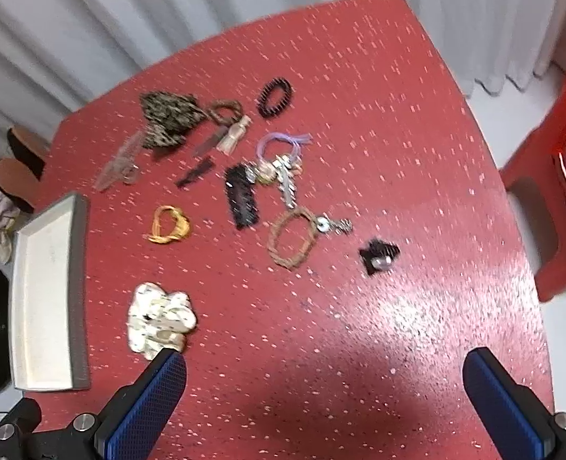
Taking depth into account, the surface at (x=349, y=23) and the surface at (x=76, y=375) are six hundred twenty-four millimetres apart.
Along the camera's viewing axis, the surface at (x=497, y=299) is two hundred forty-seven millimetres out.
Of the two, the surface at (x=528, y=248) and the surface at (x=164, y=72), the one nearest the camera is the surface at (x=164, y=72).
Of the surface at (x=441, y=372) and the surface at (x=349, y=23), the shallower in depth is the surface at (x=441, y=372).
